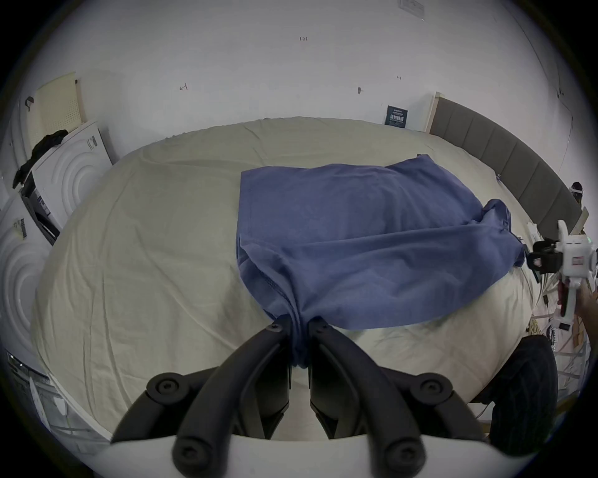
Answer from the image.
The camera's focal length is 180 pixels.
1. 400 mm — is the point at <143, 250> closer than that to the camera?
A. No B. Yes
B.
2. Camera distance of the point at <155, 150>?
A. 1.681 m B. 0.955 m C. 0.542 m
C.
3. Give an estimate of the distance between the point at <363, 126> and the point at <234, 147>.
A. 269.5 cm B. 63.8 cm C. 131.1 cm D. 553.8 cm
B.
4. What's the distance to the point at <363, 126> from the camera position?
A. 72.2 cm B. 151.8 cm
A.
